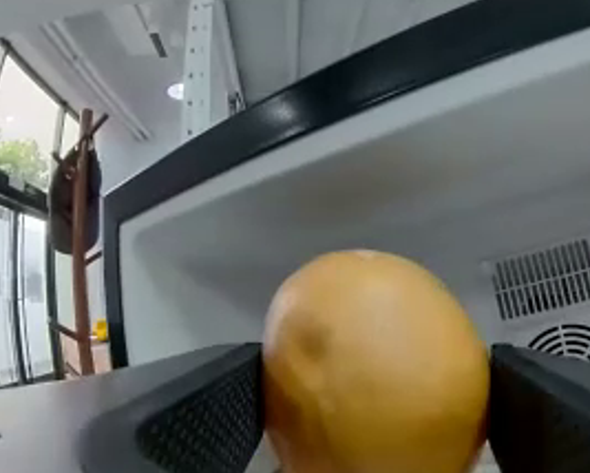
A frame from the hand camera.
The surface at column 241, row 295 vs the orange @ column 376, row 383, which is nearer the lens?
orange @ column 376, row 383

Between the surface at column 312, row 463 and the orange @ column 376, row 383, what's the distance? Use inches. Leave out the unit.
1.2

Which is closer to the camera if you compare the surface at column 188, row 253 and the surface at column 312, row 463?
surface at column 312, row 463

